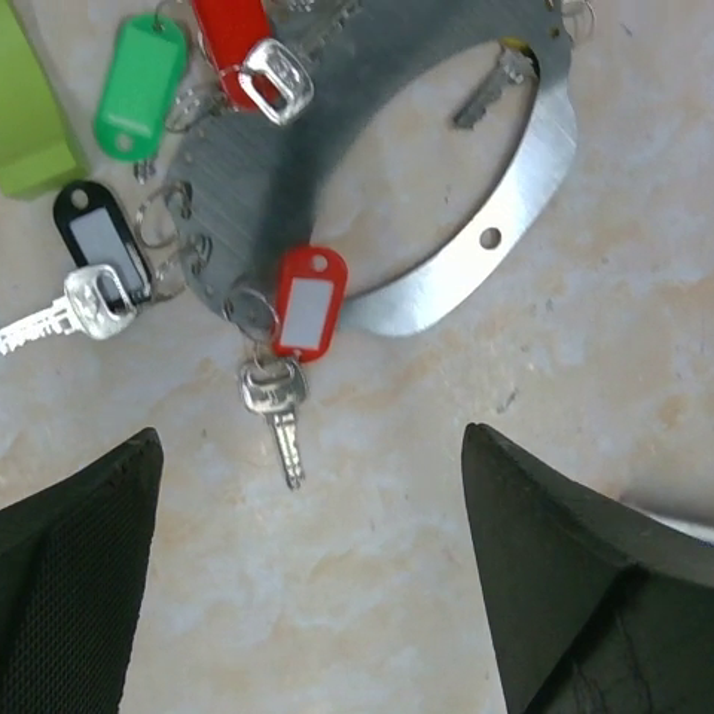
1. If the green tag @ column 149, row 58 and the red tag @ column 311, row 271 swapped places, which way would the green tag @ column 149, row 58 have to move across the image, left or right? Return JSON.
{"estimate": "right"}
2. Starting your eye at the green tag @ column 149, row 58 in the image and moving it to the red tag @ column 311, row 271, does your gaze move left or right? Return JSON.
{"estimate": "right"}
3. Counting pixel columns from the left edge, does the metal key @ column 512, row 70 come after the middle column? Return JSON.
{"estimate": "yes"}
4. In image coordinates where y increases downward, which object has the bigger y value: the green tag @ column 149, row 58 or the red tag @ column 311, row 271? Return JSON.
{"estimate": "the red tag"}
